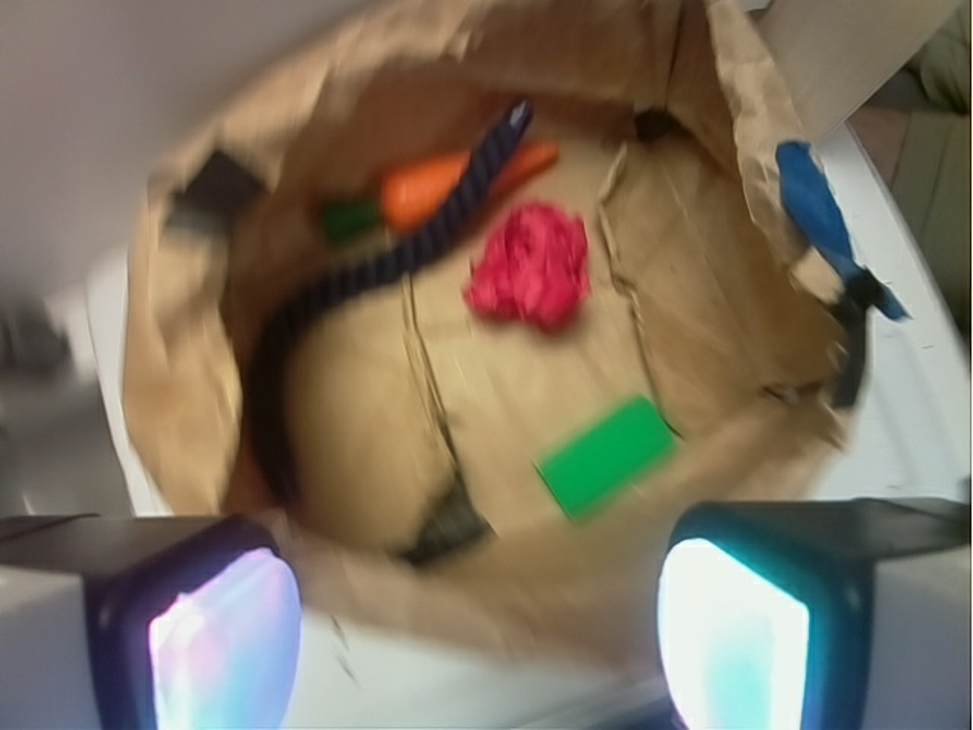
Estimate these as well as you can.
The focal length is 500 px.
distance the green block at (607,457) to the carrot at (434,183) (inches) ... 6
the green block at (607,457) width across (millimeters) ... 30
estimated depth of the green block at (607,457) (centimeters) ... 23
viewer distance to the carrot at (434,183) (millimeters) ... 246
